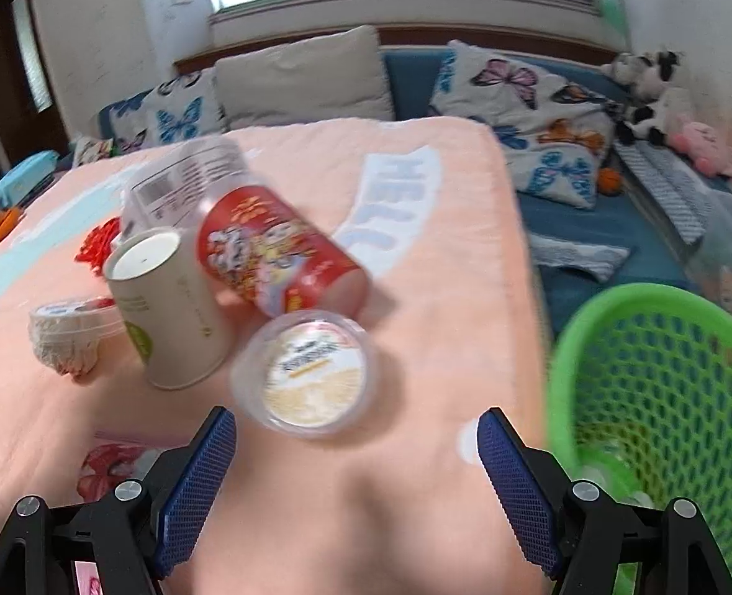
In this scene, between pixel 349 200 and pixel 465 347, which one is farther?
pixel 349 200

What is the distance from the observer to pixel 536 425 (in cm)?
18.5

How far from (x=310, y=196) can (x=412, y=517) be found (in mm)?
328

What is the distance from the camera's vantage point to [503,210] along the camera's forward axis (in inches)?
13.68

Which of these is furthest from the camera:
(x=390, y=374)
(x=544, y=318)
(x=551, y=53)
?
(x=551, y=53)

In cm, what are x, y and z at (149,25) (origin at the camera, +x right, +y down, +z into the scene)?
(-94.7, -122.8, 117.8)

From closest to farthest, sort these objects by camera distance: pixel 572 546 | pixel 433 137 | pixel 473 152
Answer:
pixel 572 546, pixel 473 152, pixel 433 137

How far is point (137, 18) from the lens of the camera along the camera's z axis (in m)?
1.132

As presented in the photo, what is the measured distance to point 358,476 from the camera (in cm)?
17.6

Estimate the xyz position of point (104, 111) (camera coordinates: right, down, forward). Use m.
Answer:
(-1.187, -0.870, 1.299)

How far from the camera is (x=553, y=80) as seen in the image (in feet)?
3.129

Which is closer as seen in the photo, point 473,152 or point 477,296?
point 477,296

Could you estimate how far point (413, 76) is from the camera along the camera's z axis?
1101 millimetres

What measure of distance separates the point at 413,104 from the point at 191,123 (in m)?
0.803

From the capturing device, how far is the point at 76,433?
0.194 meters

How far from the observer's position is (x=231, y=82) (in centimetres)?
113.7

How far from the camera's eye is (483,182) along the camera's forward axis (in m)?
0.389

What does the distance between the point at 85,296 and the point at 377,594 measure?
0.360m

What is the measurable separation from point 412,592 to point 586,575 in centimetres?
11.8

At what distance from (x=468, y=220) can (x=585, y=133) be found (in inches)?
38.05

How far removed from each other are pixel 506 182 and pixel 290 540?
15.50 inches

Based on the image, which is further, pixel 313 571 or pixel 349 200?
pixel 349 200

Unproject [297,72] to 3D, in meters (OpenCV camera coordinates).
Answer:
(-0.217, -0.727, 1.070)
